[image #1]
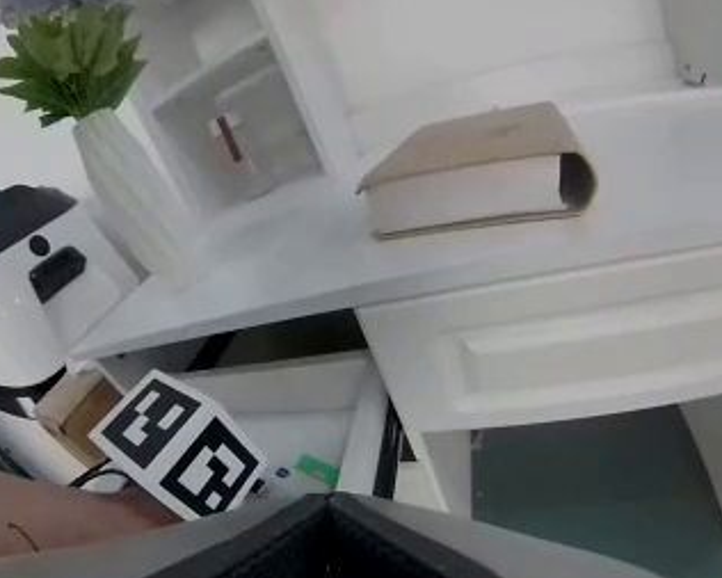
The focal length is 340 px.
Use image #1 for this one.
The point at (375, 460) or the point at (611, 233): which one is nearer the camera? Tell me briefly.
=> The point at (611, 233).
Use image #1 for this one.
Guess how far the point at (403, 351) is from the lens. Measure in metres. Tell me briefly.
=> The camera is 0.241 m from the point at (403, 351).
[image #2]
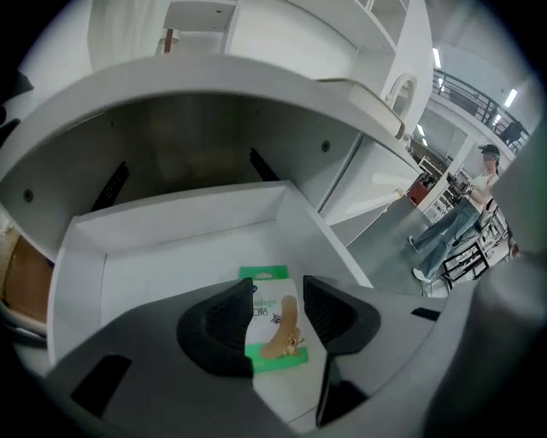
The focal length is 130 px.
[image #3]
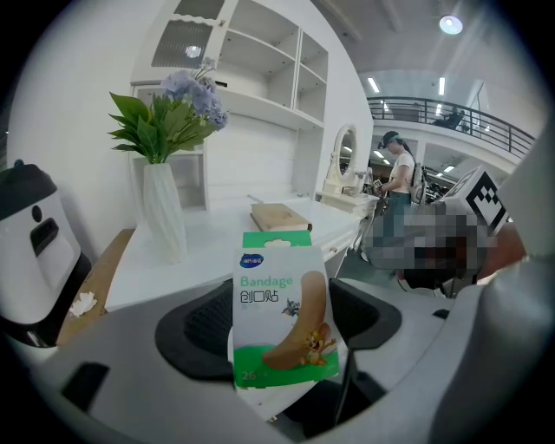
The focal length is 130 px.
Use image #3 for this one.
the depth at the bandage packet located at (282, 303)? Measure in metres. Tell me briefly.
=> Maybe 0.078 m.
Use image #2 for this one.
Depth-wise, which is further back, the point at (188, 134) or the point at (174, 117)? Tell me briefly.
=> Farther: the point at (188, 134)
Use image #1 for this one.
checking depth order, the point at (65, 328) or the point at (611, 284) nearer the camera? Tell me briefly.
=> That would be the point at (611, 284).
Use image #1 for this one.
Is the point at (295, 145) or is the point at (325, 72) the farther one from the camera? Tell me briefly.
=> The more distant is the point at (295, 145).
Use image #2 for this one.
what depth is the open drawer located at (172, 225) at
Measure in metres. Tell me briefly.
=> Depth: 0.140 m.
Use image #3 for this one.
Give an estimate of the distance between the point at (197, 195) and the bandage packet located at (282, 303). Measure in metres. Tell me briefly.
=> That's roughly 0.741 m.
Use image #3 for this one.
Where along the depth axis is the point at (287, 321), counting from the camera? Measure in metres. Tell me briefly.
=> I'd estimate 0.073 m.
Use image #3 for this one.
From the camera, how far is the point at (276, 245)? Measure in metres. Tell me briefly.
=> 0.107 m.
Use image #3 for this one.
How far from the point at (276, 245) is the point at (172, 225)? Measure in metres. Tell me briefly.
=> Around 0.234 m, point to point.
